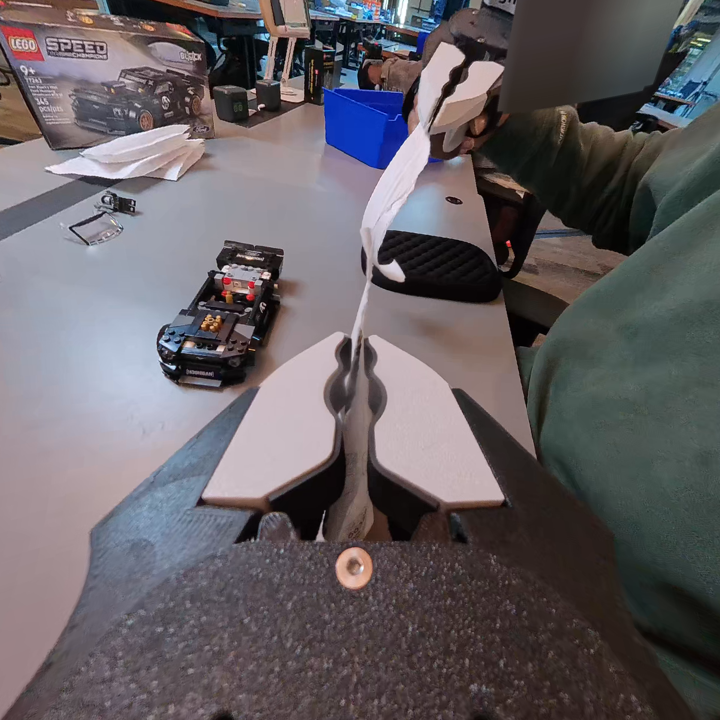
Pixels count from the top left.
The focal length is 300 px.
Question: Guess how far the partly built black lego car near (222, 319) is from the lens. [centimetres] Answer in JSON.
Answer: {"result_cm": 25.5}

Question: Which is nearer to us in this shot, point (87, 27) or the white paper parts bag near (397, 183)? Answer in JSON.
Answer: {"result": "white paper parts bag near (397, 183)"}

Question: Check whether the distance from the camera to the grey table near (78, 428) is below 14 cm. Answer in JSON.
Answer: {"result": false}

